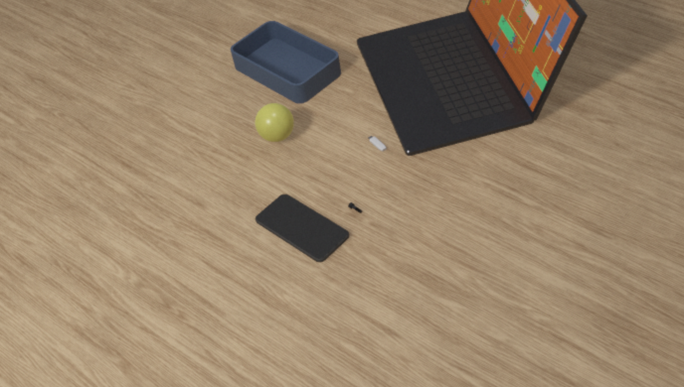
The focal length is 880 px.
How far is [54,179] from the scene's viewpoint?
1.537m

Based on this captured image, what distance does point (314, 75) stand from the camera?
1.578 m

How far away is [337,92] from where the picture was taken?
5.261 feet

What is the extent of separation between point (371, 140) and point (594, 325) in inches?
19.64

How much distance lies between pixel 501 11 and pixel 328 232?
0.538 m

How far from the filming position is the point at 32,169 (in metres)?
1.562

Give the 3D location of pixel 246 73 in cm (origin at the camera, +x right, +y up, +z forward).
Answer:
(-18.1, 22.6, 166.6)

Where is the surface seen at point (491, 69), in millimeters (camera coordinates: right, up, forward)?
(268, 222, 1575)

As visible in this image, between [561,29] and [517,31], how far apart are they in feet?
0.441

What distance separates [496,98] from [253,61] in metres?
0.480

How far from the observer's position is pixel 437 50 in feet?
5.355

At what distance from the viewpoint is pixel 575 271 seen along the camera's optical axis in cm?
126.8

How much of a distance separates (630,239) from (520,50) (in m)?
0.403

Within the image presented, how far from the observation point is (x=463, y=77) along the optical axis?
1.570 metres

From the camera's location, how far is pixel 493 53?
5.258 feet

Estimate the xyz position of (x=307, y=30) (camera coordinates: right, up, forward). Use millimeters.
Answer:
(-68, 324, 1745)

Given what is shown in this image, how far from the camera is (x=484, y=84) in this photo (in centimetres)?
155.0
